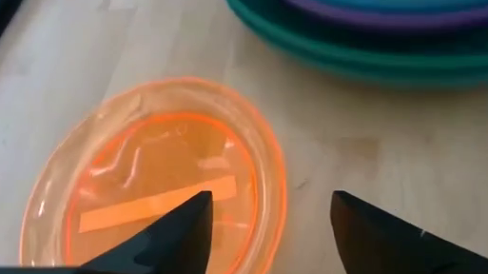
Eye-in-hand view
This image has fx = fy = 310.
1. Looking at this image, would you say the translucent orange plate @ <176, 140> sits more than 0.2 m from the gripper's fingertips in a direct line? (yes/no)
no
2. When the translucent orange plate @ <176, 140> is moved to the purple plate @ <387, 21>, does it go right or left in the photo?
right
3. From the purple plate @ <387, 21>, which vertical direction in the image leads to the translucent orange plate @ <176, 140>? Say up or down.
down
